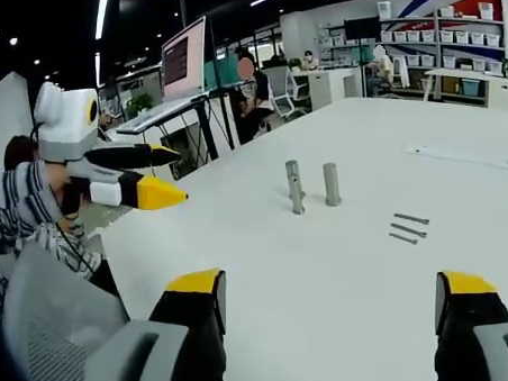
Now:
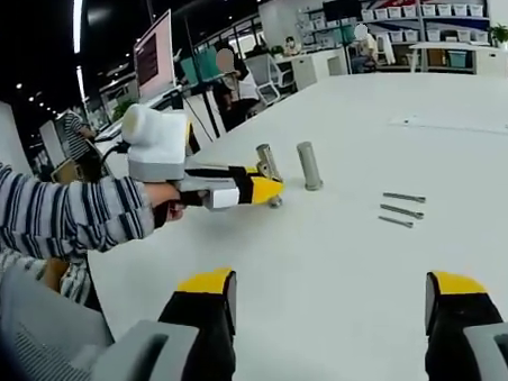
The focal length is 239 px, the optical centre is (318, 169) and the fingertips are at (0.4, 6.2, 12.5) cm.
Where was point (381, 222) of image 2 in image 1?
[390, 239]
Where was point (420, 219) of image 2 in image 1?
[424, 238]
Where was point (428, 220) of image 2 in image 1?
[431, 239]
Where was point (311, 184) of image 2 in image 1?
[332, 201]
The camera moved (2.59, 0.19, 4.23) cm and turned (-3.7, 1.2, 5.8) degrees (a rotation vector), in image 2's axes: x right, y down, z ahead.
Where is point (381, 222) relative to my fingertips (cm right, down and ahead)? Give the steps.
Same point in image 1: (390, 239)
Lens distortion: small
Without the rotation = (390, 239) rotated by (3.7, -1.2, -5.8) degrees = (389, 215)
Parallax in x = 389 - 381 = 8 px, too small to triangulate
Estimated depth ≈ 24.8 cm
Right of the camera ≈ 6.8 cm
Down from the camera ≈ 5.8 cm
From the fingertips = (right, down, depth) - fingertips = (6.8, 5.8, 24.8) - (0.4, 6.2, 12.5) = (6.4, -0.4, 12.3) cm
Is that point where the fingertips would close? no
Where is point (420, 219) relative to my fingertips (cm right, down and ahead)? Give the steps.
Same point in image 1: (424, 238)
Lens distortion: too large to triangulate
Estimated depth ≈ 23.7 cm
Right of the camera ≈ 11.1 cm
Down from the camera ≈ 5.5 cm
From the fingertips = (right, down, depth) - fingertips = (11.1, 5.5, 23.7) - (0.4, 6.2, 12.5) = (10.7, -0.7, 11.2) cm
Is that point where the fingertips would close? no
